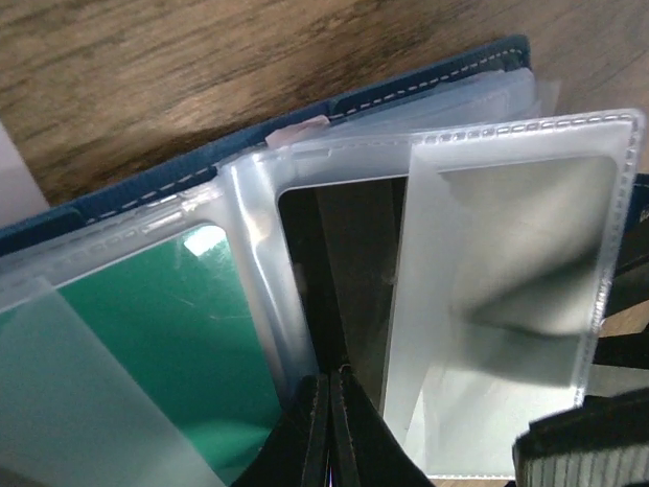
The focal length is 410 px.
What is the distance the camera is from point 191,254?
6.3 cm

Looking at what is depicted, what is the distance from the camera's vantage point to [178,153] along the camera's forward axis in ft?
0.210

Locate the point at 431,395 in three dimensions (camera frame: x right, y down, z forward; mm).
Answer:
(25, 35, 93)

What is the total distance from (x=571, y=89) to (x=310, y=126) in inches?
3.59

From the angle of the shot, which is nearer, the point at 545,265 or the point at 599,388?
the point at 545,265

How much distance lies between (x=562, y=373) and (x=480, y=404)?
0.019 metres

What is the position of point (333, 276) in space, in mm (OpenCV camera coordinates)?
(2, 6, 79)

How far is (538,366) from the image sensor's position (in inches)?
3.40

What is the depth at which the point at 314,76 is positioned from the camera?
72 millimetres

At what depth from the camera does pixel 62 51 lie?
52 millimetres

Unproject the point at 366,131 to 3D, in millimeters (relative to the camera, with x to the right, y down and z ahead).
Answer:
(7, -19, 69)

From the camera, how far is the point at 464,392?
0.299 ft

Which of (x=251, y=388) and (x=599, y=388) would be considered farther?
(x=599, y=388)

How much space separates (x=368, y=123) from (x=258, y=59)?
0.070ft

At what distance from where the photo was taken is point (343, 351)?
0.289ft

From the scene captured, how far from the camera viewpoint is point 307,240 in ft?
0.244

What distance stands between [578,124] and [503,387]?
57 mm

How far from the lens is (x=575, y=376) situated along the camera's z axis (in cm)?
8.6

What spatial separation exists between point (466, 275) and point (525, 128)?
1.11 inches

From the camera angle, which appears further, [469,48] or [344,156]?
[469,48]

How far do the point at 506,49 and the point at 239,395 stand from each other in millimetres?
94
